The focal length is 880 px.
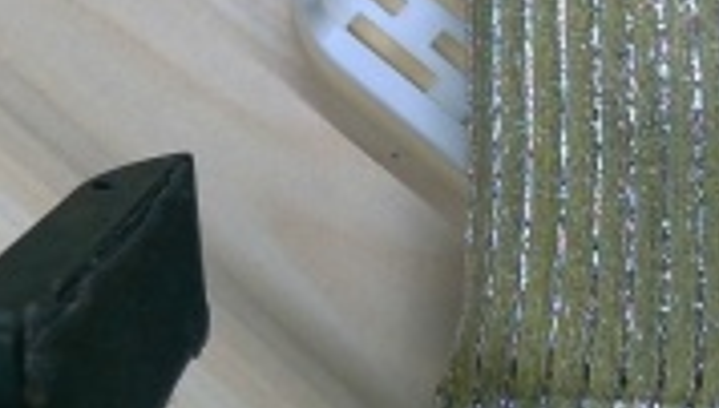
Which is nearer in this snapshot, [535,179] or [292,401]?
[535,179]

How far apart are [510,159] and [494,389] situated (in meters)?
0.042

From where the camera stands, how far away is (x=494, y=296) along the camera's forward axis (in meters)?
0.158

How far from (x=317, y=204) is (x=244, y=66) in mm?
35

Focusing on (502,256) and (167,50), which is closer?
(502,256)

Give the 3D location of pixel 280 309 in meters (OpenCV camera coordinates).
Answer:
(-0.015, 0.021, 0.186)

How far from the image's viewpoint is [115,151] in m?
0.191

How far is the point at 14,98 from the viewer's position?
0.634ft

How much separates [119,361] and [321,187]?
0.370ft

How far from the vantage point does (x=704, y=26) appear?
15.7cm

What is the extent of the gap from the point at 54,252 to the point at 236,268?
0.359 feet

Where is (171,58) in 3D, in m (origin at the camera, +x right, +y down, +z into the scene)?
(-0.040, -0.032, 0.197)

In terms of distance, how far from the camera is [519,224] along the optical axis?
6.28 inches

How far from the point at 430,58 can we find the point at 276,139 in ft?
0.124

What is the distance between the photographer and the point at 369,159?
7.62 inches

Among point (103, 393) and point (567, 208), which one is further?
point (567, 208)

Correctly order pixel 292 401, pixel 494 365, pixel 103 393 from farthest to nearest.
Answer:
pixel 292 401 → pixel 494 365 → pixel 103 393

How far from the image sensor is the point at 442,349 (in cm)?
18.5

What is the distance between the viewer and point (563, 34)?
160mm

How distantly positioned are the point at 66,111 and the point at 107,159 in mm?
14

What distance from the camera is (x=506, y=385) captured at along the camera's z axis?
15.5cm

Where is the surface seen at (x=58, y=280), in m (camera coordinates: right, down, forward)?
(-0.023, 0.006, 0.073)

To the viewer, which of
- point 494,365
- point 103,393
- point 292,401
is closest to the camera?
point 103,393
